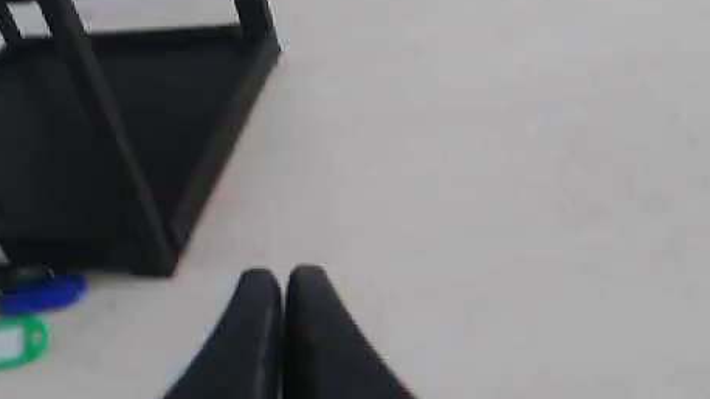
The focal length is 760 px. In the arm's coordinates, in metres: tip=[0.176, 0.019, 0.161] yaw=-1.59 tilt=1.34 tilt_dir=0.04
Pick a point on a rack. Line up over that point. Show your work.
Rack: at (106, 135)
Where the gripper would land: below the image
Gap right in the image ≈ -0.110 m
Gap up in the image ≈ 0.219 m
Image right, in the arm's axes = (cos(yaw), sin(yaw)) = (cos(-1.59), sin(-1.59)) = (-0.019, -1.000)
Image up, in the arm's axes = (-sin(yaw), cos(yaw)) = (1.000, -0.019)
Move = gap right · image right + gap up · image up = -0.110 · (-0.019, -1.000) + 0.219 · (1.000, -0.019) = (0.221, 0.106) m
Target = tip + move = (0.176, 0.019) + (0.221, 0.106) = (0.397, 0.125) m
Distance to move = √(0.221² + 0.106²) = 0.245 m
Lined up before the move (within 0.02 m)? 0.245 ≥ 0.02, so no
